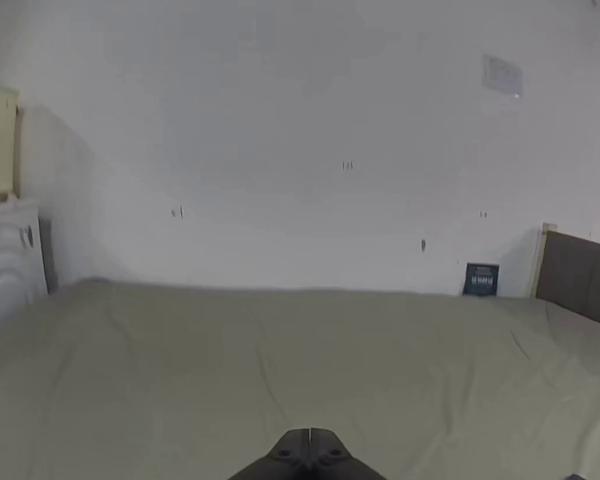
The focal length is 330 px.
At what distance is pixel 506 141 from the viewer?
4.040ft

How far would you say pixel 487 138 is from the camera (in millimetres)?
1228

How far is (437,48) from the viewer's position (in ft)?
3.823

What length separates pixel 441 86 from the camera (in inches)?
46.94

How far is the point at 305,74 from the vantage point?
3.842 feet

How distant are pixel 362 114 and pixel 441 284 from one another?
2.503ft

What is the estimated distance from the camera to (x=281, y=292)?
45.13 inches

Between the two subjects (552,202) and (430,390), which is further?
(552,202)

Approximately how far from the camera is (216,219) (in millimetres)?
1237

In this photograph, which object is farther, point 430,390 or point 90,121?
point 90,121

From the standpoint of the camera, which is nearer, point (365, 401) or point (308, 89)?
point (365, 401)

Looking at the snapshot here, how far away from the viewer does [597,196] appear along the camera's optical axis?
4.199ft

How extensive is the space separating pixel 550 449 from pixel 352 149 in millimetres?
1114

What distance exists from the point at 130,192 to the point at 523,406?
1412 millimetres

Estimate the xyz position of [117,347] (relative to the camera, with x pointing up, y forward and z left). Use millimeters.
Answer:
(-230, 656, 422)

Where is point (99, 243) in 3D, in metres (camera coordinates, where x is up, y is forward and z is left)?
(0.014, 1.226, 0.835)

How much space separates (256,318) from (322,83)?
88.7cm

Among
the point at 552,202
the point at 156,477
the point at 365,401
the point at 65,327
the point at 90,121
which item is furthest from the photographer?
the point at 552,202

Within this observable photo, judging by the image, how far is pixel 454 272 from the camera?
51.42 inches

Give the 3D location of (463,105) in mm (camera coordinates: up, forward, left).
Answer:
(578, 1206, -659)

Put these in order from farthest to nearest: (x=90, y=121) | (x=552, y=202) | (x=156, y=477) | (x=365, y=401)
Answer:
(x=552, y=202) → (x=90, y=121) → (x=365, y=401) → (x=156, y=477)

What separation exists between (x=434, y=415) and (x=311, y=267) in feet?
2.747

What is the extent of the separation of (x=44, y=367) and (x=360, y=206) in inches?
44.36
